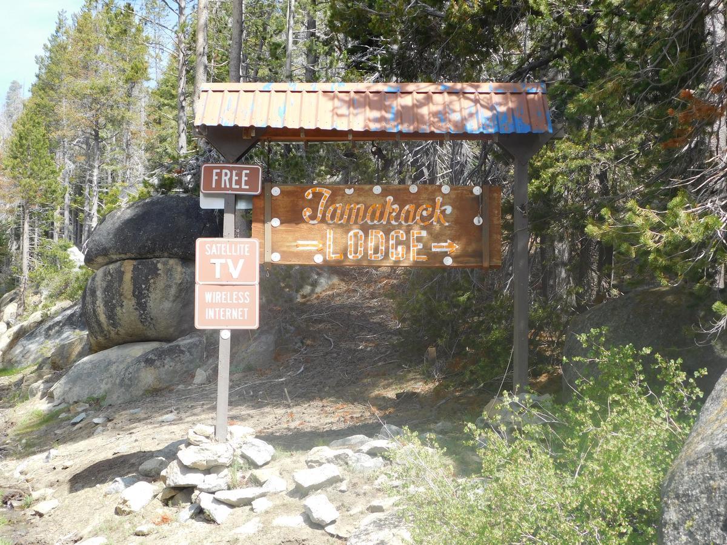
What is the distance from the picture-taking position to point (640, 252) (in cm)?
541

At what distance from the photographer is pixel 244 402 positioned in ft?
32.8

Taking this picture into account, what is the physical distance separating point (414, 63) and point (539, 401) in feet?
19.2

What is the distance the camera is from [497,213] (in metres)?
7.00

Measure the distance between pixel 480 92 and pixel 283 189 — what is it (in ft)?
7.89

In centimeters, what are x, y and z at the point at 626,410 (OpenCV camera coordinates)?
(184, 96, 448)

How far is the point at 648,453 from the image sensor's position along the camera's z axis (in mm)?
3988

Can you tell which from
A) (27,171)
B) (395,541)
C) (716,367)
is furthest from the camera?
(27,171)

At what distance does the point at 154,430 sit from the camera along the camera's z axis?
30.8ft

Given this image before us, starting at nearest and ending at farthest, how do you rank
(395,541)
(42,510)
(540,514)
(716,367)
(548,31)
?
(540,514), (395,541), (716,367), (42,510), (548,31)

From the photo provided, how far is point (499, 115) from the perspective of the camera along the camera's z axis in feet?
22.5

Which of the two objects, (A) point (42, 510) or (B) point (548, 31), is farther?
(B) point (548, 31)

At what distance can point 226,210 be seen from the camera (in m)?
7.06

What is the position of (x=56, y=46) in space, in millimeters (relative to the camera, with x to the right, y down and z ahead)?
(-17527, -12890, 36688)

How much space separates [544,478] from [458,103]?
4.42 meters

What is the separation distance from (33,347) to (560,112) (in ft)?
55.4

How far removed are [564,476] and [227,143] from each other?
16.2 ft

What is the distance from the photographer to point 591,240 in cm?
884

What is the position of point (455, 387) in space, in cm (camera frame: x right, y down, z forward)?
(129, 162, 905)

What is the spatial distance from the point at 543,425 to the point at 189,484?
11.7 ft

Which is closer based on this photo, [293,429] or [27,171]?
[293,429]

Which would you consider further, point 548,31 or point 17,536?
point 548,31

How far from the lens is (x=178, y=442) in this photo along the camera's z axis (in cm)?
812
